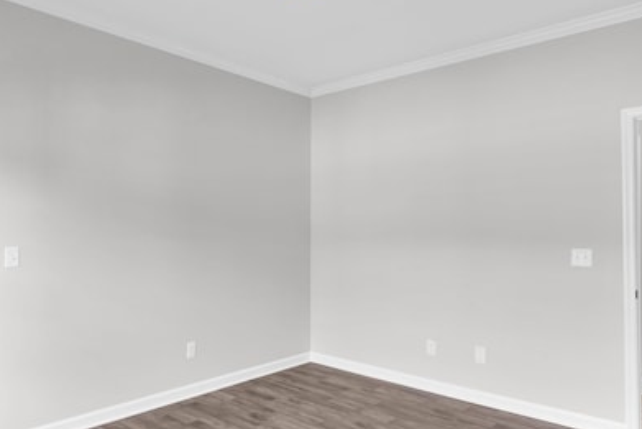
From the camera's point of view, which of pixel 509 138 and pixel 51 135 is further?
pixel 509 138

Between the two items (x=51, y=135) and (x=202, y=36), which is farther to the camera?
(x=202, y=36)

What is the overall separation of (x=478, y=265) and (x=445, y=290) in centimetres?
33

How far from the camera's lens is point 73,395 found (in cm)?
299

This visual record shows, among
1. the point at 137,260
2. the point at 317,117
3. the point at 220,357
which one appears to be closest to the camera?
the point at 137,260

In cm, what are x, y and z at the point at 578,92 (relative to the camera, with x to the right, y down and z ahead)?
(171, -81, 350)

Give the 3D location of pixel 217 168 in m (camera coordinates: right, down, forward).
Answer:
(-0.87, -0.38, 4.00)

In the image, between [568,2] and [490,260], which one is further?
[490,260]

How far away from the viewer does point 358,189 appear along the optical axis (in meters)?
4.60

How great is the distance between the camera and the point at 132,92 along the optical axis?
3389 millimetres

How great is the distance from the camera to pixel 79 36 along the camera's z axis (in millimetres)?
3092

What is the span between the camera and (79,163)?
3058 millimetres

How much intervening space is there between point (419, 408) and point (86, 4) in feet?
11.8

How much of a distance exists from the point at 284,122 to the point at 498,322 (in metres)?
2.53

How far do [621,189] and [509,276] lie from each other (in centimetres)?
91

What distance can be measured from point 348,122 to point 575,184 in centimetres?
199

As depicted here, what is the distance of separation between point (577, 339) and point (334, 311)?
2.02 metres

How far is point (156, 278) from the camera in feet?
11.5

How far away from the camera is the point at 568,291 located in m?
3.49

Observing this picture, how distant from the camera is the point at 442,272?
405 cm

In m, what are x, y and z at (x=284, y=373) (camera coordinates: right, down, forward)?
(-0.34, 1.46, 4.41)

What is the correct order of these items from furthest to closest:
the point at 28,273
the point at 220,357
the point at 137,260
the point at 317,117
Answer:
1. the point at 317,117
2. the point at 220,357
3. the point at 137,260
4. the point at 28,273

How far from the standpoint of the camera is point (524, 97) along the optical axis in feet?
12.2
